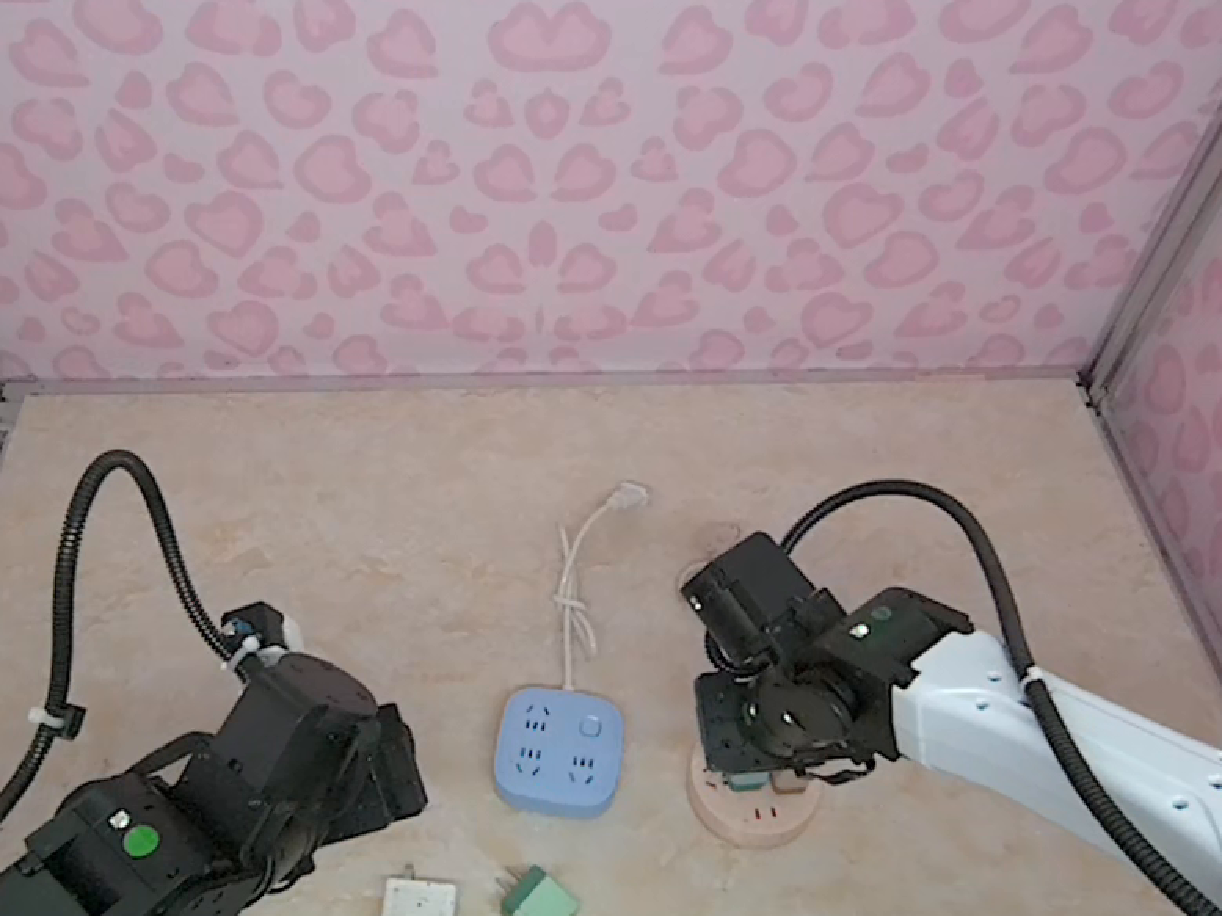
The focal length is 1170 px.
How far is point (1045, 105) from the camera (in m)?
1.026
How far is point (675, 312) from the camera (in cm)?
120.4
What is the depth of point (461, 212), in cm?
111.2
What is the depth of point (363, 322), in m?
1.204
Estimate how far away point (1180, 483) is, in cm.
115.6
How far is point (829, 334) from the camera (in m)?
1.230
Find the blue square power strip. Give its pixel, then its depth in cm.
(563, 750), 93.5 cm
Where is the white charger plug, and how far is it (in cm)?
(414, 913), 85.3 cm
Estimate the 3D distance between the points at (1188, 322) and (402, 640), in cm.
81.1
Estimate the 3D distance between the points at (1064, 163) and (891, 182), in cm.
15.3
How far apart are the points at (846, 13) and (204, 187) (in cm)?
58.2
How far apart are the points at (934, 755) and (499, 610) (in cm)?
52.4
